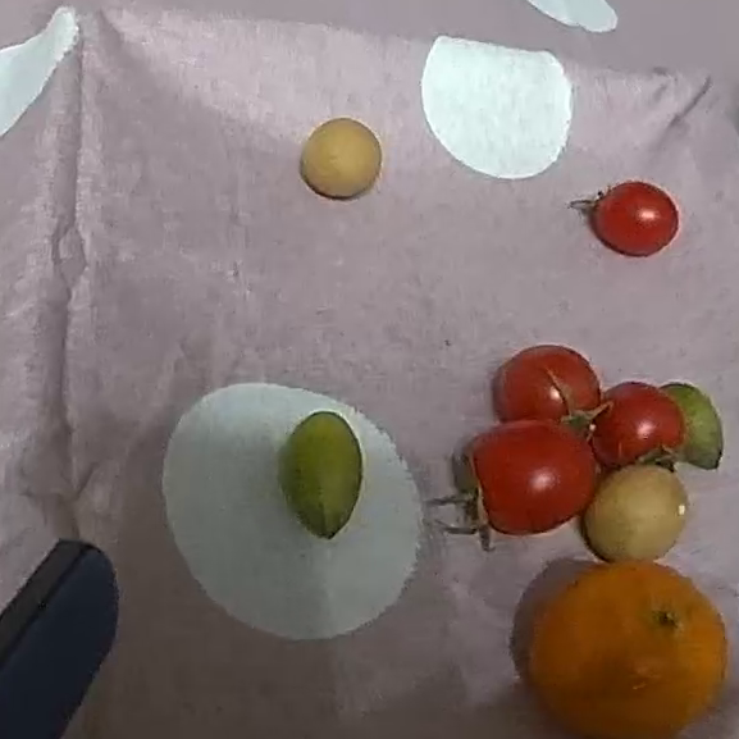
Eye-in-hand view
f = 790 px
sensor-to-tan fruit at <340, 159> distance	25.1 cm
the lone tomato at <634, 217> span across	3.1 cm
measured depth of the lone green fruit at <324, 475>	17.8 cm
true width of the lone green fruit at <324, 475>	2.0 cm
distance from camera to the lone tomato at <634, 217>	28.3 cm
